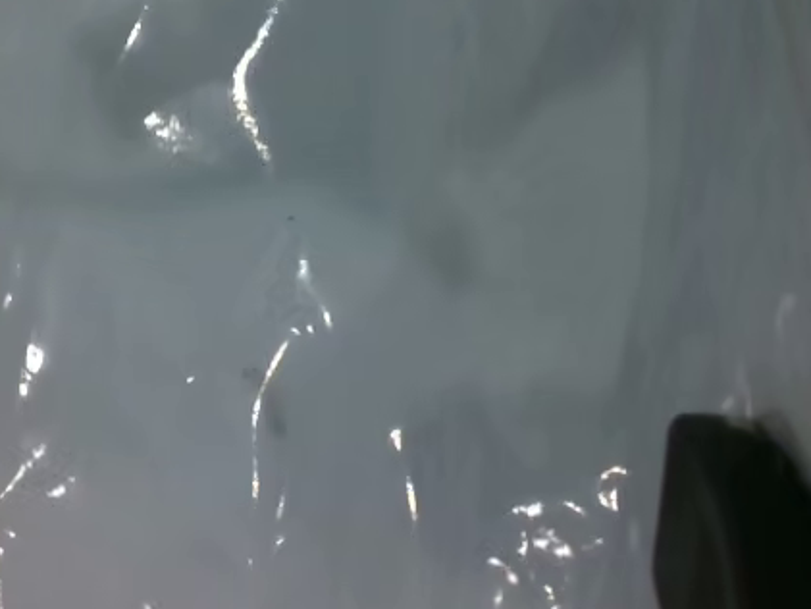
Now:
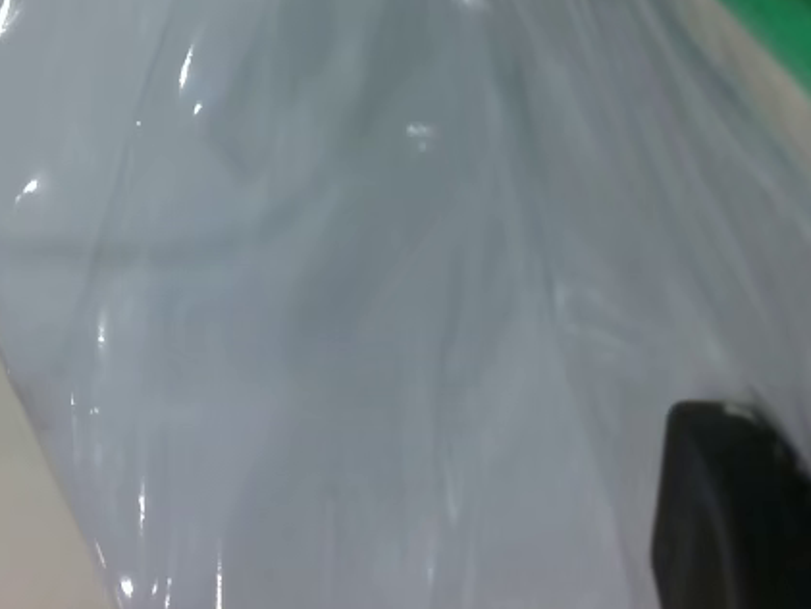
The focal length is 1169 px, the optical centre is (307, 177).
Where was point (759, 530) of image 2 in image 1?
on the gripper
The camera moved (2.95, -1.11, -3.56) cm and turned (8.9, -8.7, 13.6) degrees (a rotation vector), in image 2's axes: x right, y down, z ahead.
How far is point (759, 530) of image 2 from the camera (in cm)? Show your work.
Match in image 1: it moves with the camera, so can't triangulate
Depth ≈ 9.9 cm
